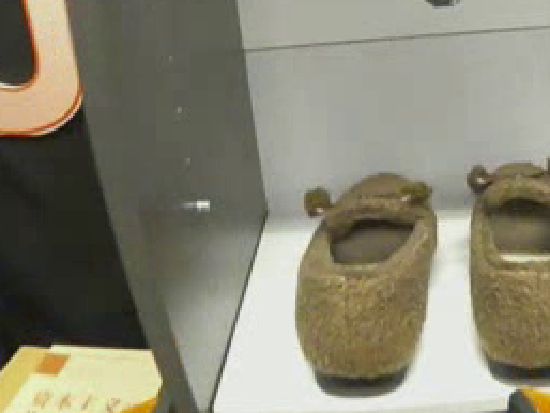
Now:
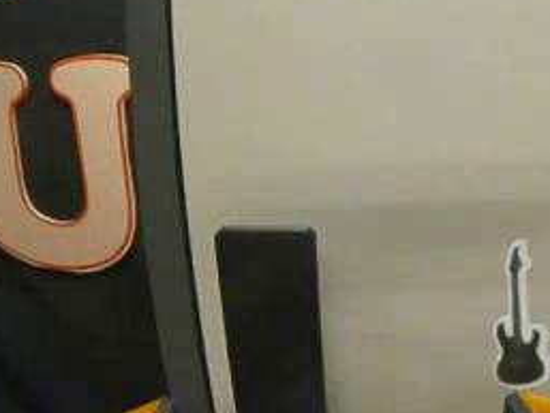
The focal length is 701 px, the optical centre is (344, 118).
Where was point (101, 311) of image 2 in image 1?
[56, 169]
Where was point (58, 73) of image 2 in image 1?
out of view
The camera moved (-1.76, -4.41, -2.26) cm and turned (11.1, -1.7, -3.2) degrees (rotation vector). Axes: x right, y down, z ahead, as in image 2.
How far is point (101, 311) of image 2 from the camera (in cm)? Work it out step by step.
Match in image 1: (56, 169)
Lens distortion: too large to triangulate
Depth: about 79.3 cm
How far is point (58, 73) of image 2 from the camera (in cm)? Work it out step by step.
Match in image 1: out of view, so can't triangulate
Depth: about 75.7 cm
